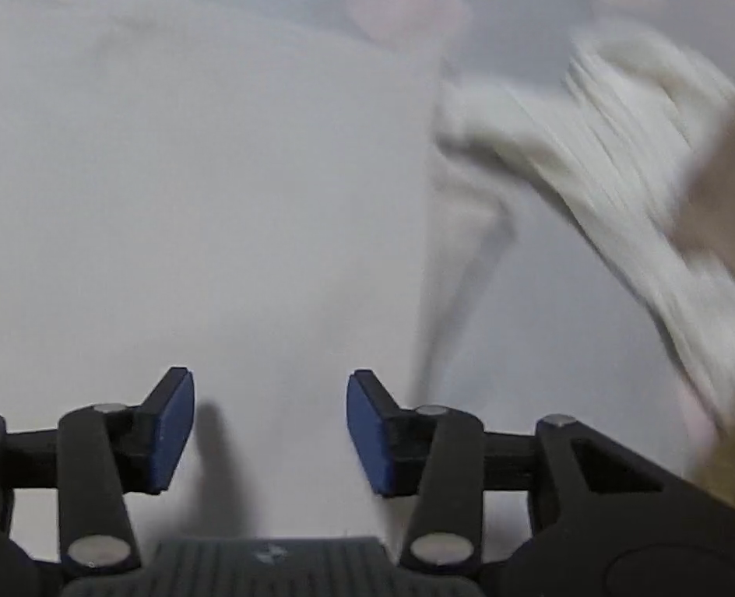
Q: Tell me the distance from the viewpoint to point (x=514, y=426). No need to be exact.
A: Roughly 9 in from the viewpoint.
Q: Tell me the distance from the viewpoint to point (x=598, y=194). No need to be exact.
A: Roughly 10 in from the viewpoint.
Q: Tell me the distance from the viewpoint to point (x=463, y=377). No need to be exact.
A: Roughly 9 in from the viewpoint.
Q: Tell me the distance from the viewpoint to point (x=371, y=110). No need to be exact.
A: Roughly 11 in from the viewpoint.
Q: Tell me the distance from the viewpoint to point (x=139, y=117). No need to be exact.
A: Roughly 10 in from the viewpoint.
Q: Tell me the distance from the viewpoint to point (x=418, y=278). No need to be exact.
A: Roughly 9 in from the viewpoint.
